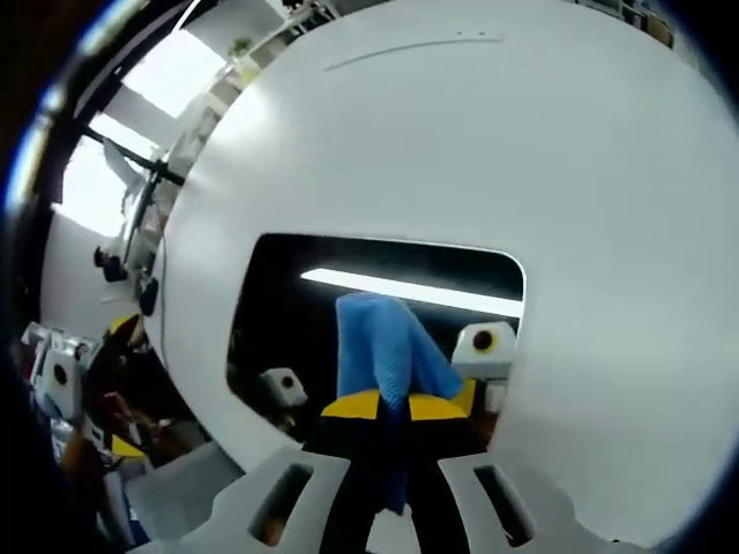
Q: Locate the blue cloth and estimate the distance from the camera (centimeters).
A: (387, 352), 11.0 centimeters
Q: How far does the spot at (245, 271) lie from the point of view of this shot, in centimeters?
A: around 22.2 centimeters
